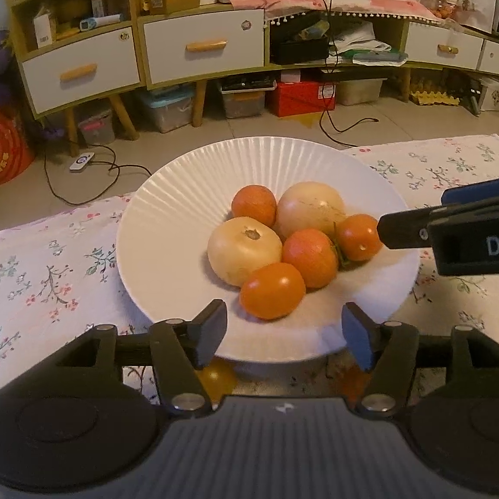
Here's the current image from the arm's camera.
Query: The smooth orange tomato at pixel (276, 288) is the destination. Which way should the white plate at pixel (170, 218) be pushed: left or right?
Result: right
Query: Judging by the photo, is the white plate at pixel (170, 218) more to the left or more to the right than the orange fruit at pixel (309, 251)?
Result: left
Query: Is the smooth orange tomato at pixel (276, 288) too wide for the fingers, given they open to 0.014 m? Write 1 for yes and 0 for no.
Result: 1
